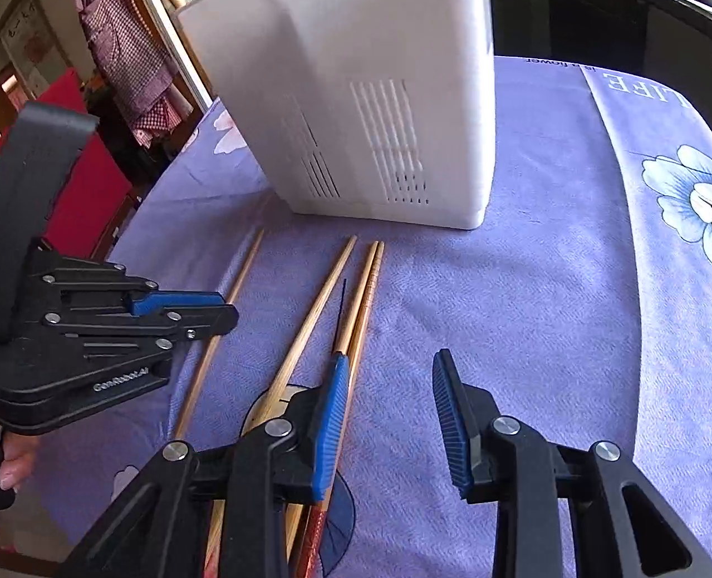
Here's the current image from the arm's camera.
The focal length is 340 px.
Distance from the surface at (310, 564) to the surface at (409, 445)? I need it in centimetres. Number only. 7.3
what's the real distance the surface at (380, 63) to the surface at (565, 35)
I need it in centimetres. Number only. 129.1
Which lies at a shorter distance from the camera: the surface at (616, 261) or the surface at (380, 63)? surface at (380, 63)
Distance between the surface at (425, 322) and the surface at (565, 93) please
I need it in centimetres. Number only. 26.3
Depth order question: does the surface at (565, 35) come after the surface at (425, 322) going away from the camera? Reply YES or NO. YES
Which has the lower depth value, the surface at (409, 445) or the surface at (565, 93)? surface at (409, 445)
Guess how far the surface at (310, 564) is from the lens. I need it in centimetres. Number only. 11.4
